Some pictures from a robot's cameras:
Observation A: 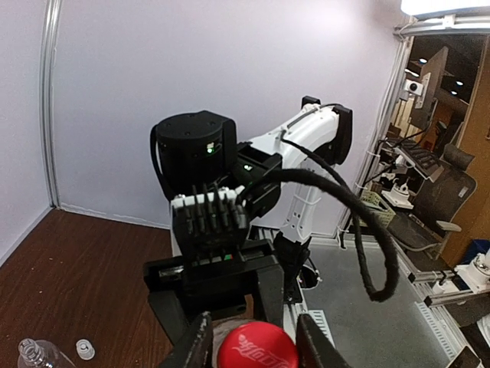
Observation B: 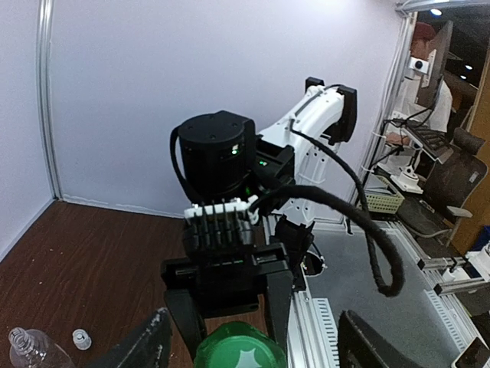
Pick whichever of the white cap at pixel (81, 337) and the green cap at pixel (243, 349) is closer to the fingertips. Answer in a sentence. Of the white cap at pixel (81, 337) and the green cap at pixel (243, 349), the one with less distance to the fingertips is the green cap.
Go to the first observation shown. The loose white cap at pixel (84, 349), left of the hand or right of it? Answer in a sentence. The loose white cap at pixel (84, 349) lies to the gripper's left.
